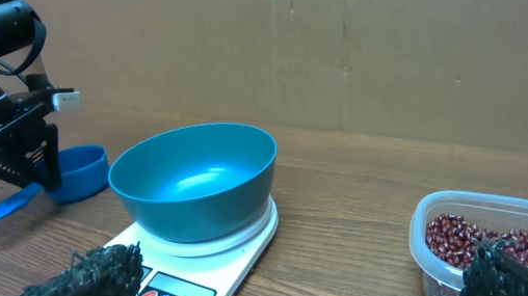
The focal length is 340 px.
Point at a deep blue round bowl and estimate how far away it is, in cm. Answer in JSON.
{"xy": [191, 178], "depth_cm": 42.1}
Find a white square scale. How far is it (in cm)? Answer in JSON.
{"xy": [193, 272], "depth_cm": 31.2}
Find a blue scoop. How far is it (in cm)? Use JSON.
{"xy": [83, 160], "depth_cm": 48.6}
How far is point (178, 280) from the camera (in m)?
0.304
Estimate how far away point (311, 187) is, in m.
0.479
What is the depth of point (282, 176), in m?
0.512
